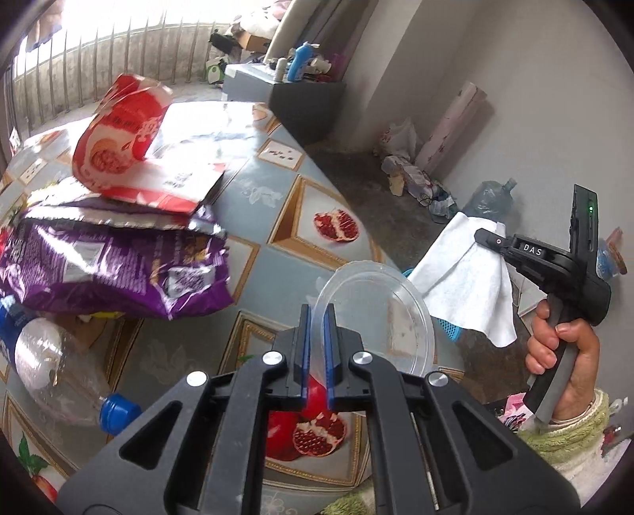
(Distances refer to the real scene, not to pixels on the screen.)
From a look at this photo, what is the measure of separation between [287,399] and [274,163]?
0.326 meters

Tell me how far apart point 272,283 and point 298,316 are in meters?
0.040

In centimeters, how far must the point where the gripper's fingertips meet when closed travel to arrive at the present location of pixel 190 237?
11.0

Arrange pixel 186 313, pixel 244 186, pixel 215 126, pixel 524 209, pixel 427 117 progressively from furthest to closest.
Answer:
pixel 427 117 > pixel 524 209 > pixel 215 126 > pixel 244 186 > pixel 186 313

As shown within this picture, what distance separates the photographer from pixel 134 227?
143 mm

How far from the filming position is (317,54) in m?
1.061

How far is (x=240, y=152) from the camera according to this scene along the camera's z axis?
1.068 ft

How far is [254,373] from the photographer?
0.227 feet

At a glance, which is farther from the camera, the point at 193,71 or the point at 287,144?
the point at 193,71

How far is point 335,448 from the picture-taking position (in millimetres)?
149

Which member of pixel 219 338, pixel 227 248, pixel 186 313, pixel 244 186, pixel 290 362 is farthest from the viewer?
pixel 244 186

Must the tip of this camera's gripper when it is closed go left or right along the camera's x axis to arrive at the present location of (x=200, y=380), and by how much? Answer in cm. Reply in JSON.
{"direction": "left", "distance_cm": 3.7}

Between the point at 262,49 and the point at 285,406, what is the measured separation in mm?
1757

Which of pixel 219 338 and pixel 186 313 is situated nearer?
pixel 186 313

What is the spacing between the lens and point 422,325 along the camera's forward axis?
15.1 centimetres

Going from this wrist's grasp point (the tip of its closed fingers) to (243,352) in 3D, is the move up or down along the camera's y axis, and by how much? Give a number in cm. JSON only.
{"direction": "down", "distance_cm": 4.6}

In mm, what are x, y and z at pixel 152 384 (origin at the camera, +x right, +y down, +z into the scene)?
(-127, 102, 134)

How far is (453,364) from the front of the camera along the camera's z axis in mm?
231

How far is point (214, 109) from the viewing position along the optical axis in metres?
0.386

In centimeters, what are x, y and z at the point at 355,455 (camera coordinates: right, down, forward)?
(3.0, 17.0, 14.8)

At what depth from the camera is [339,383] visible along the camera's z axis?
0.232ft

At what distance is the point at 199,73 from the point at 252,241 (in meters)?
2.350

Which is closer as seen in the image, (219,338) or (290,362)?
(290,362)

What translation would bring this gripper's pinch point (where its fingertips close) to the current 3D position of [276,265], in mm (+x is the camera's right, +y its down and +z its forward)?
(-41, -22, 106)

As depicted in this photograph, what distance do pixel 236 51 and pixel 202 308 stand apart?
187.4cm

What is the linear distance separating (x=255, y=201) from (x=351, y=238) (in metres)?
0.123

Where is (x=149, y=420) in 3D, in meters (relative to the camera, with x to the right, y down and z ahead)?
(-0.047, 0.047, 0.043)
